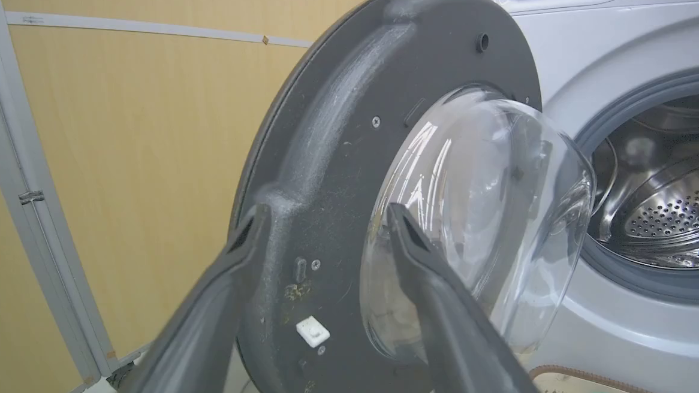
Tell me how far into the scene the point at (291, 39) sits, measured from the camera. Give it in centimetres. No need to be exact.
77 centimetres
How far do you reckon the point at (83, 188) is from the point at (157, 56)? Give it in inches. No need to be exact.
11 inches
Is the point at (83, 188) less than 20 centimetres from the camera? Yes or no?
No
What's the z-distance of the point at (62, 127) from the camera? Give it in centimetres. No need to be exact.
44 centimetres
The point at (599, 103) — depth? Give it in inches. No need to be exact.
17 inches
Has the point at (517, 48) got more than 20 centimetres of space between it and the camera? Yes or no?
Yes
